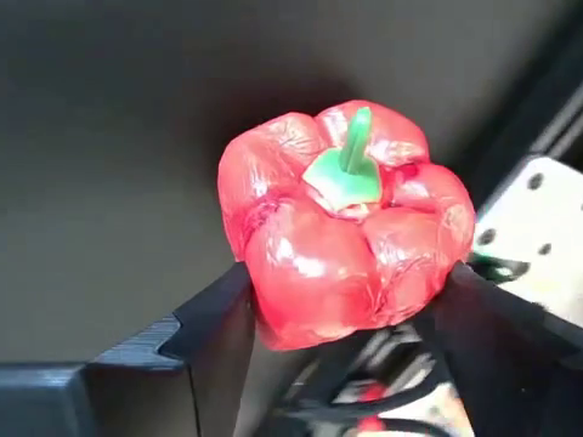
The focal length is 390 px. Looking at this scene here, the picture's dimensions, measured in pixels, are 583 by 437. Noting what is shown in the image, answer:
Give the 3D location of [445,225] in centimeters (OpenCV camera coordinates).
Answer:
(3.6, 0.2, 9.0)

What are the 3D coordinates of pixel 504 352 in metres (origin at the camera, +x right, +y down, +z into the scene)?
(0.039, 0.025, 0.069)

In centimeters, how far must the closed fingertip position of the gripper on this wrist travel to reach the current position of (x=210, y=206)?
5.7

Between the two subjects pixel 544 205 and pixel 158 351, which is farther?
pixel 544 205

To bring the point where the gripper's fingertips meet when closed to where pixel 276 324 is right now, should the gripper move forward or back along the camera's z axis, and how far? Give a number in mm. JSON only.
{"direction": "back", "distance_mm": 20}

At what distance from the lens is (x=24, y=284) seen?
0.131m

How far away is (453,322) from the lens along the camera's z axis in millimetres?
89

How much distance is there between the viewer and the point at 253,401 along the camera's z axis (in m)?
0.233

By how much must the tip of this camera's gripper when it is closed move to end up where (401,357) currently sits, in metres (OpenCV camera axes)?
(0.042, 0.057, 0.102)

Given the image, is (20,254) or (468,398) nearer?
(468,398)

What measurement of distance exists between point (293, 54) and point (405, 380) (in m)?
0.180

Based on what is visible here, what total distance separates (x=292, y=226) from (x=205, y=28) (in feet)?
0.185

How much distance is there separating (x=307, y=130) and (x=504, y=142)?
9.7 centimetres

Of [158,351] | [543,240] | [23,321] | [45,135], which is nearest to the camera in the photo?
[158,351]

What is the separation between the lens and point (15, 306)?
135 millimetres

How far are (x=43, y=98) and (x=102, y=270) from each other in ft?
0.195

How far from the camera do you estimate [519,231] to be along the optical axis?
0.541 ft

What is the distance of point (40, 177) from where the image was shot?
111 mm

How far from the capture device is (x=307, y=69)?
11.5cm

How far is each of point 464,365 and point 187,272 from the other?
0.334 feet

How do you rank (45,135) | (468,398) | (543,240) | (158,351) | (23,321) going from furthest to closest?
(543,240), (23,321), (45,135), (468,398), (158,351)

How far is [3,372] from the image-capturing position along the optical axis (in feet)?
0.121

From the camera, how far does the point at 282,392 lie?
0.782 feet

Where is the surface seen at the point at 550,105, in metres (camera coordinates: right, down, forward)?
(0.098, -0.043, 0.142)

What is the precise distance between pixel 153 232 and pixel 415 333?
0.439ft

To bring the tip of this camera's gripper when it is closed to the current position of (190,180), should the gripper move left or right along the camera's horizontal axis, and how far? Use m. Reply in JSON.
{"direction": "left", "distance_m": 0.050}

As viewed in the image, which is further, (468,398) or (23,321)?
(23,321)
